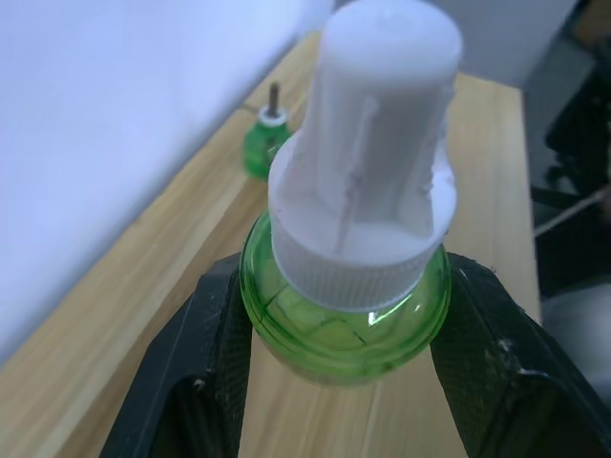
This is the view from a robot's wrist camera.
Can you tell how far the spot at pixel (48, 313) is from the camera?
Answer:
257 mm.
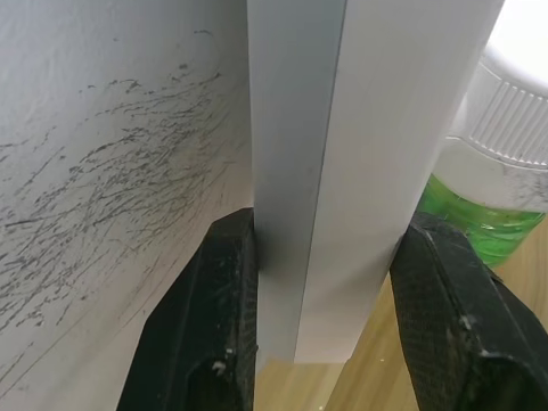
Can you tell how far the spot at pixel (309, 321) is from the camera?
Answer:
102 mm.
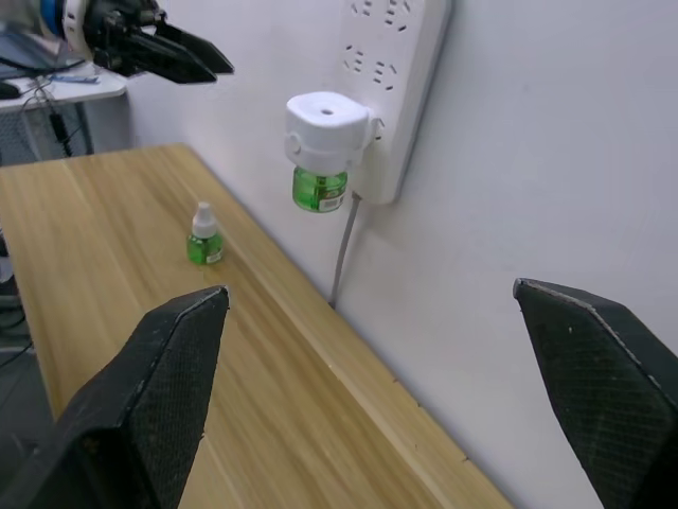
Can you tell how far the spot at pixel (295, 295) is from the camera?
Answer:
492 mm.
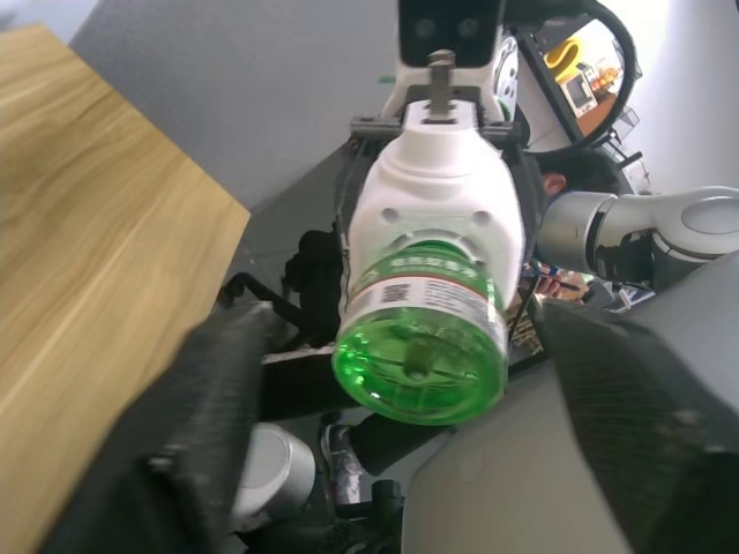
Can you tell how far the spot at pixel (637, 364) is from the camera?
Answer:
74 mm.
